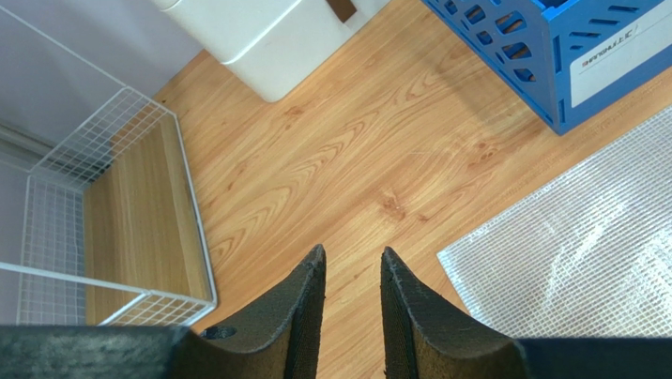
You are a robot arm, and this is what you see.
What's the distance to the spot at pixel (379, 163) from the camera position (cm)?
38.1
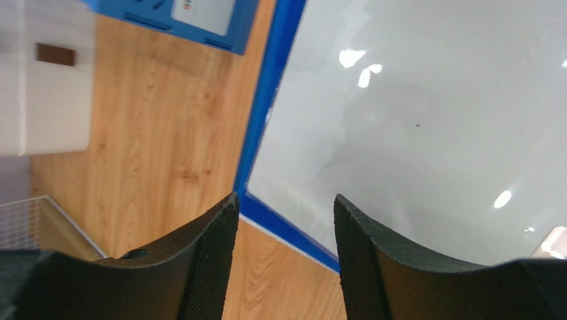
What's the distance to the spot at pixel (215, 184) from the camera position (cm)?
29.8
